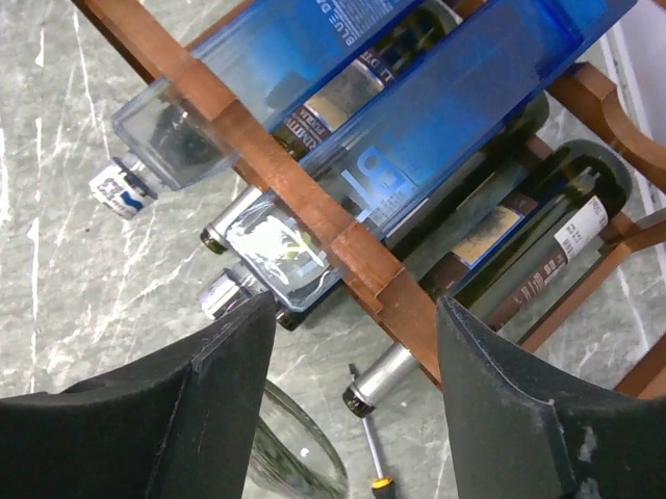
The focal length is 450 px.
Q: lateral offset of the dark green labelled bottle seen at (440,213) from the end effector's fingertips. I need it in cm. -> My estimate is 6.4 centimeters to the right.
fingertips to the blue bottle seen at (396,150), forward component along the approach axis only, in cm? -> Around 11.6 centimeters to go.
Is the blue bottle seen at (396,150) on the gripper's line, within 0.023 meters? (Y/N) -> N
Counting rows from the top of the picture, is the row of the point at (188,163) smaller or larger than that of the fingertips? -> The row number is smaller for the point at (188,163).
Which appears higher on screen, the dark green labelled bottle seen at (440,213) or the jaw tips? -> In the picture, the dark green labelled bottle seen at (440,213) appears higher than the jaw tips.
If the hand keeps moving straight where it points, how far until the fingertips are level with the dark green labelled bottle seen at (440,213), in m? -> The dark green labelled bottle seen at (440,213): 0.187 meters.
